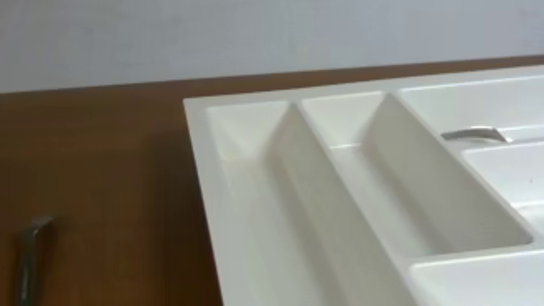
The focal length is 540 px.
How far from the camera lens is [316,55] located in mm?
628

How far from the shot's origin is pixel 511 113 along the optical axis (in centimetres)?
50.3

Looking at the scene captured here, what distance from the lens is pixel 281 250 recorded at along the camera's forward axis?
1.228 feet

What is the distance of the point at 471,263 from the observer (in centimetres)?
28.9

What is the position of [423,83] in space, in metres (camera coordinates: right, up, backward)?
(0.127, 0.059, -0.486)

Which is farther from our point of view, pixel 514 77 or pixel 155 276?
pixel 514 77

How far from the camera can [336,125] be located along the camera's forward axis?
470 mm

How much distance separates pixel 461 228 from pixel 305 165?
12.1 centimetres

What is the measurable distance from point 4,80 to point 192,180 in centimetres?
28.9

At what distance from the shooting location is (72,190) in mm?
417

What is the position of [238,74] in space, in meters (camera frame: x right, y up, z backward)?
(-0.040, 0.090, -0.621)

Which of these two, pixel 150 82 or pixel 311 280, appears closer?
pixel 311 280

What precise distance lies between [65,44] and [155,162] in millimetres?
207

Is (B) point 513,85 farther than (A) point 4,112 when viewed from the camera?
No

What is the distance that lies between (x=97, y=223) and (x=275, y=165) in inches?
6.15

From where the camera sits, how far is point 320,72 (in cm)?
63.1

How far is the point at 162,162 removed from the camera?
45.8 cm

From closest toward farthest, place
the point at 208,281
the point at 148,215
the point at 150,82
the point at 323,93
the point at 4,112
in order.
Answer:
the point at 208,281, the point at 148,215, the point at 323,93, the point at 4,112, the point at 150,82

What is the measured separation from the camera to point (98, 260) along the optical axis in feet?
1.15

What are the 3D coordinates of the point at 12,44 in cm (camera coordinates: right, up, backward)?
(-28.1, 11.8, -55.1)

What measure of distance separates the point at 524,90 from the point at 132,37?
1.255 feet

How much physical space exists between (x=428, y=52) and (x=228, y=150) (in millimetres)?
313

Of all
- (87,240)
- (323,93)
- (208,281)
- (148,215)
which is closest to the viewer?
(208,281)
